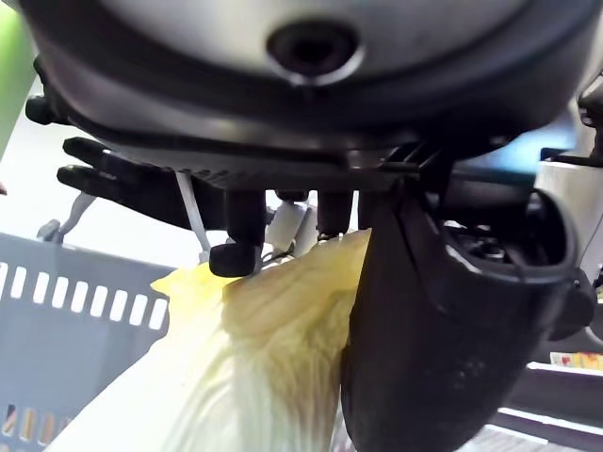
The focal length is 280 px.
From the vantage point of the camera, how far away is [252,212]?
12.2 centimetres

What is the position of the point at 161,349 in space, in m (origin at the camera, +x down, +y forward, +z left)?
(0.038, 0.098, 0.053)

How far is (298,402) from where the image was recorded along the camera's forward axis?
0.303ft

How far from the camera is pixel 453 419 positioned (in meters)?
0.064

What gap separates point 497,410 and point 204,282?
0.360ft

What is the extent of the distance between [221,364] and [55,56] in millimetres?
85

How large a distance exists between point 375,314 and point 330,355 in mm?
40

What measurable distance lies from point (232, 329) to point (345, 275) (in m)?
0.047

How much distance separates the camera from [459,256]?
0.157 ft

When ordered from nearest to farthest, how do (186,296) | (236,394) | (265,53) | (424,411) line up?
(265,53) → (424,411) → (236,394) → (186,296)

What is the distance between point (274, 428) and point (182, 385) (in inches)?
1.23

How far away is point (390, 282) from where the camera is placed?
0.207 ft

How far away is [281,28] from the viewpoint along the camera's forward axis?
0.129 feet

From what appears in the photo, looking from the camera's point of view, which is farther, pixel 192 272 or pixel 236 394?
pixel 192 272

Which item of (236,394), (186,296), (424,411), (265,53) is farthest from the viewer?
(186,296)

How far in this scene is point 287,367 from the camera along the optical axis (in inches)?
3.74

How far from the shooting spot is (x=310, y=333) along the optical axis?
0.331ft

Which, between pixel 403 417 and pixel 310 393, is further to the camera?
pixel 310 393

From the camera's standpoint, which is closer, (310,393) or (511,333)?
(511,333)

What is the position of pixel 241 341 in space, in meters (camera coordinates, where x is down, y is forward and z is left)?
(0.034, 0.097, 0.025)

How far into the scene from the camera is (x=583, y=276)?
75 millimetres

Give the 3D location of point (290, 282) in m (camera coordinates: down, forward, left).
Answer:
(0.016, 0.110, 0.009)

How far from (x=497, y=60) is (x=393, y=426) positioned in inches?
3.16
